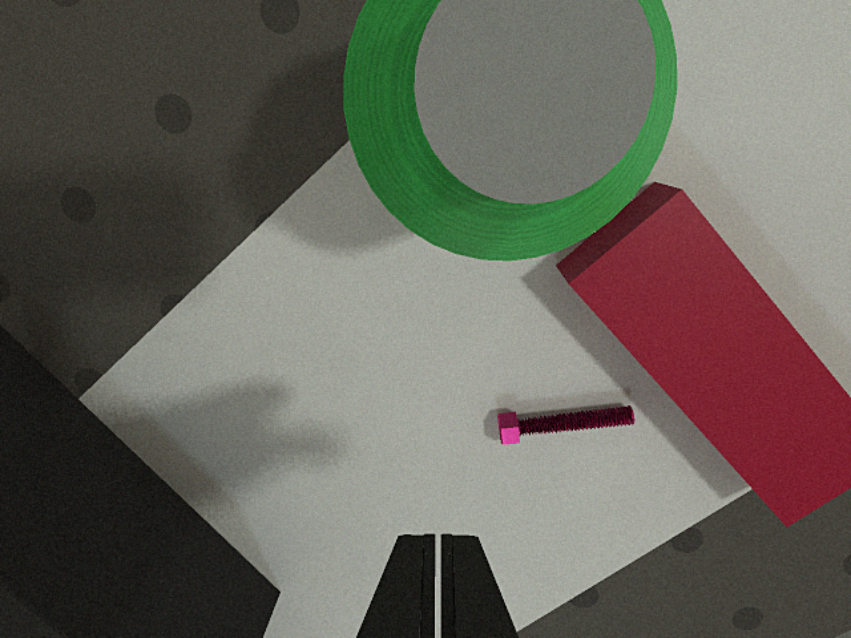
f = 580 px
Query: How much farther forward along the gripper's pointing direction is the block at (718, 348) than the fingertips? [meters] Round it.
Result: Approximately 0.10 m.
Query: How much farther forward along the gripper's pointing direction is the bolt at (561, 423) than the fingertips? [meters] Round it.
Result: Approximately 0.12 m.
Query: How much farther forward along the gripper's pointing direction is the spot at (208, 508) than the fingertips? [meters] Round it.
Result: Approximately 0.13 m.
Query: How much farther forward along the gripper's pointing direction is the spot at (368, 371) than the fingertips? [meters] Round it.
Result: Approximately 0.13 m.
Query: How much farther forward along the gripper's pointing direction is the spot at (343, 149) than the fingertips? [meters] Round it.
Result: Approximately 0.13 m.
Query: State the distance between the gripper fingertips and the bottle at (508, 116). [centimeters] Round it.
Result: Approximately 7 cm.
